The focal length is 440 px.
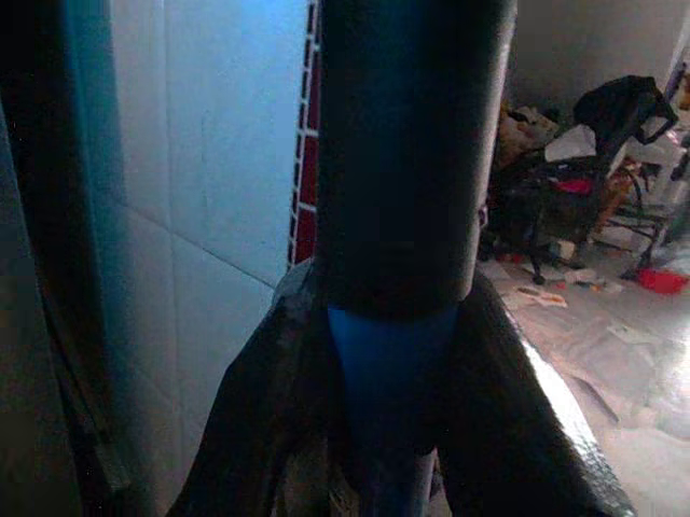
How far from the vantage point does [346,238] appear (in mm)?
60

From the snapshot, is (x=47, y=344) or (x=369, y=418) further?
(x=47, y=344)

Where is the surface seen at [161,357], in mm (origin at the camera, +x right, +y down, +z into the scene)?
(-223, 125, 527)

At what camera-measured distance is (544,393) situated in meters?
0.06

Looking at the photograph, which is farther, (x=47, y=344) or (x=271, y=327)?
(x=47, y=344)

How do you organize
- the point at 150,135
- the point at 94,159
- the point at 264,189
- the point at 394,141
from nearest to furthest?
the point at 394,141 < the point at 264,189 < the point at 150,135 < the point at 94,159

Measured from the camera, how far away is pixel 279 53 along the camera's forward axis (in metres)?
0.28

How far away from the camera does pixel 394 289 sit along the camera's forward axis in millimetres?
60

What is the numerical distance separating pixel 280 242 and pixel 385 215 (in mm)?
271

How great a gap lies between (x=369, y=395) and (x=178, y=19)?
0.37 meters

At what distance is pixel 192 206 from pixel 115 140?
150 millimetres

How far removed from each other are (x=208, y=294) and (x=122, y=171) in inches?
7.15

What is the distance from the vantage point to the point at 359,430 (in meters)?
0.07

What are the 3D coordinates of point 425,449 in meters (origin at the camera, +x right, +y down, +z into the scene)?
(0.014, 0.035, 0.078)

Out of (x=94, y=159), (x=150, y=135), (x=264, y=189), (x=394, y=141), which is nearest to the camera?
(x=394, y=141)

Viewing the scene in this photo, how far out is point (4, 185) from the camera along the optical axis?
1.298ft

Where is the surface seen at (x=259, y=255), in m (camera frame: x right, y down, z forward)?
(-0.069, 0.002, 0.345)

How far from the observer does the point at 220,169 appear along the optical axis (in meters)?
0.35

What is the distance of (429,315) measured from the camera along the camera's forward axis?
0.06m

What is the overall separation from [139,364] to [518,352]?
24.32 inches

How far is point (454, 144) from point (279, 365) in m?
0.04

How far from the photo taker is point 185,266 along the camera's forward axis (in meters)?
0.43
